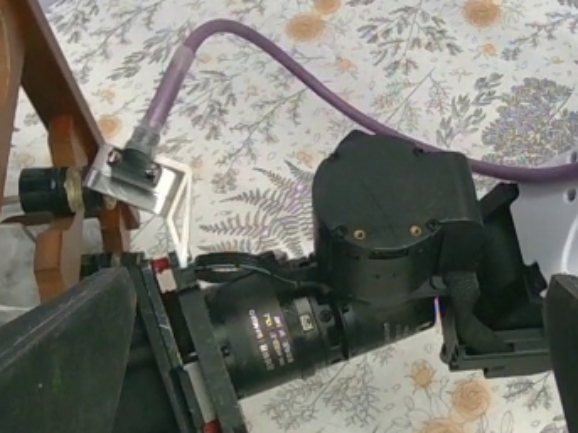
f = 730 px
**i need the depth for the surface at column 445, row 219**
roughly 28.5 cm

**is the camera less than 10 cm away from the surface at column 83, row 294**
no

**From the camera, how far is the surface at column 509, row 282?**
roughly 32.7 cm

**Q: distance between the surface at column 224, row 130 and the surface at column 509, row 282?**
roughly 40.0 cm

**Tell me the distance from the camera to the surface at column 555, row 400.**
roughly 51.4 cm

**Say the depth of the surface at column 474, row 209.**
roughly 28.8 cm

